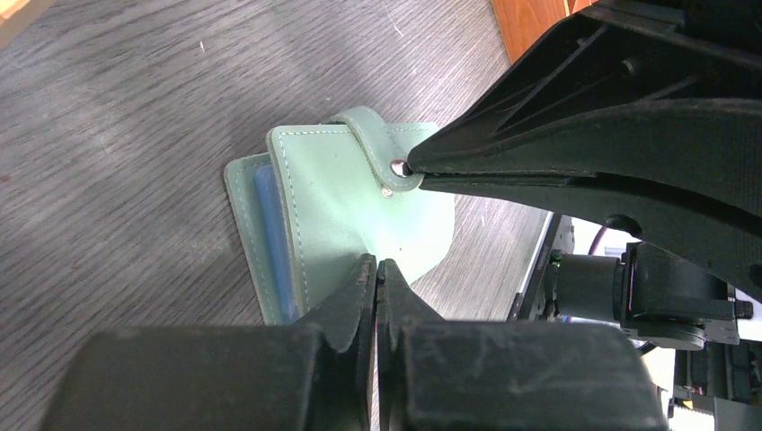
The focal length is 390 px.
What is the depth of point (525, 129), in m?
0.124
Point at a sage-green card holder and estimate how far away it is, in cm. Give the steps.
Position in the image: (356, 210)
Opposite edges: (241, 236), (417, 187)
Size in pixels = sqrt((417 - 241)^2 + (236 - 187)^2) = 183 px
True size: about 6.9 cm
Depth = focal length * true size / size in pixels = 390 * 6.9 / 183 = 14.7 cm
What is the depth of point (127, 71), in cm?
10.1
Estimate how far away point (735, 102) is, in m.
0.068
